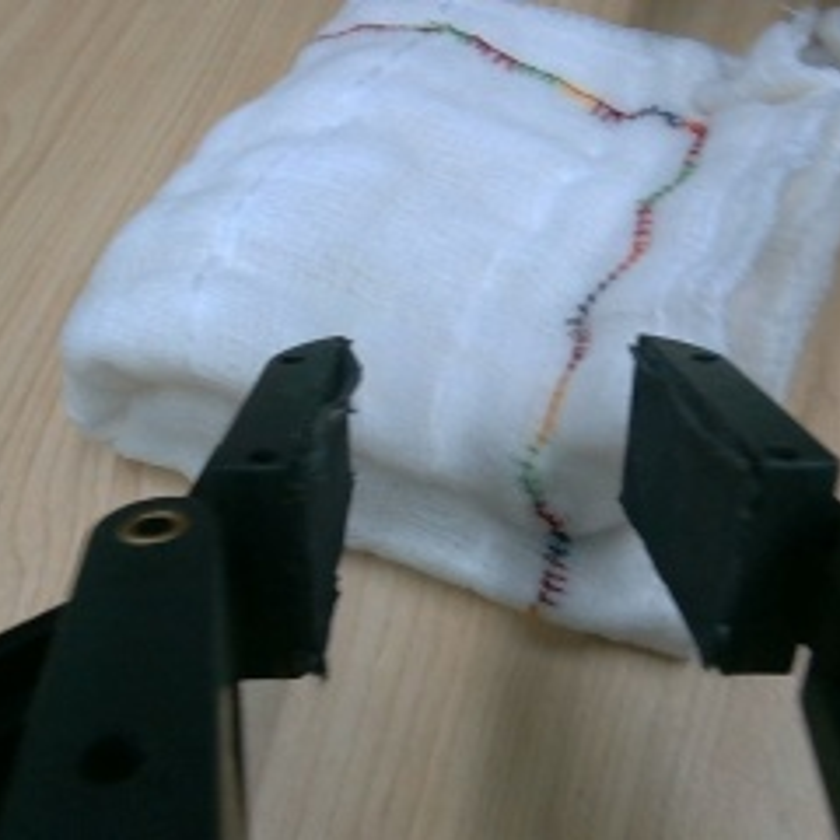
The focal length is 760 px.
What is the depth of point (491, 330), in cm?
13.9
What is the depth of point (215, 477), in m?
0.076
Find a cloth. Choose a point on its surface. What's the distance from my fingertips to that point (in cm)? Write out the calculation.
Where the fingertips would meet: pixel (474, 387), depth ≈ 10.8 cm
Cloth: pixel (519, 183), depth ≈ 15.6 cm
Forward = object depth − fingertip depth = 15.6 − 10.8 = 4.8 cm
Right of the fingertips ≈ 1.1 cm
Down from the fingertips ≈ -4.4 cm
Straight-line distance = √(forward² + right² + down²) = √(4.8² + 1.1² + (-4.4)²) = 6.6 cm
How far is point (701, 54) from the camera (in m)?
0.178
